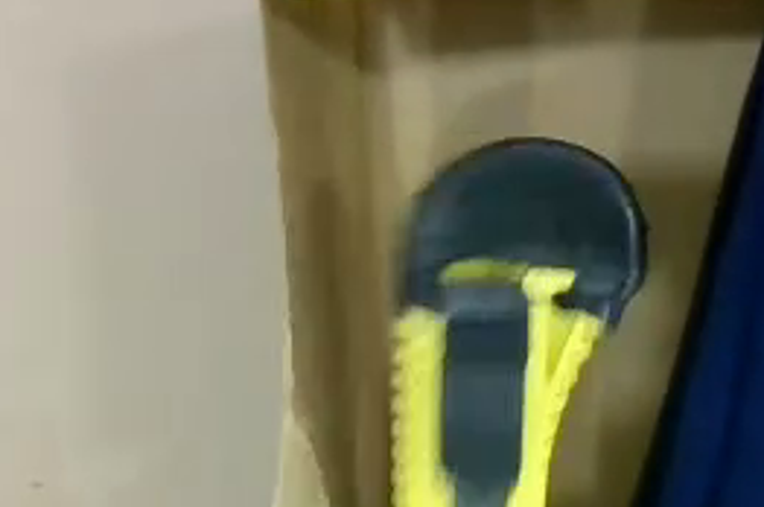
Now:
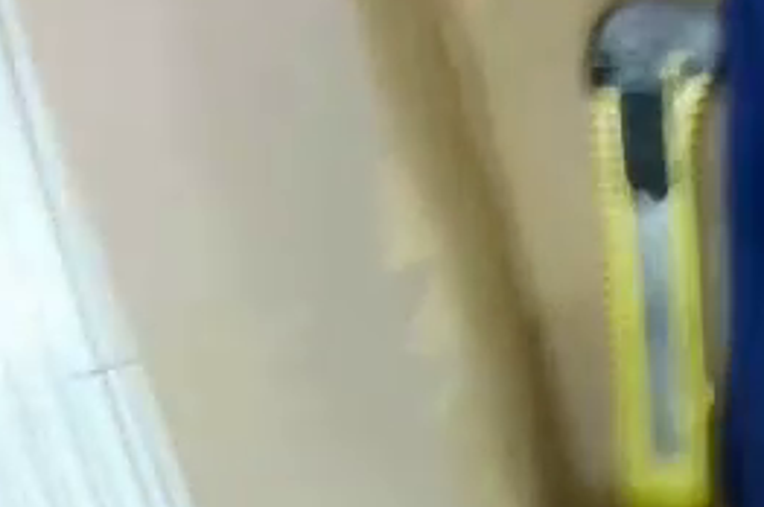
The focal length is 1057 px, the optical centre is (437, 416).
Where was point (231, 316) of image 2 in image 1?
[71, 446]
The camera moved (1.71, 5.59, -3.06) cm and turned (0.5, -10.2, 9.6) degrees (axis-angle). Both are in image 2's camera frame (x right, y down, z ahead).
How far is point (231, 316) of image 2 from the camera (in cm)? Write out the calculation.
Match in image 1: (71, 446)
Lens distortion: too large to triangulate
Depth by eye ≈ 33.1 cm
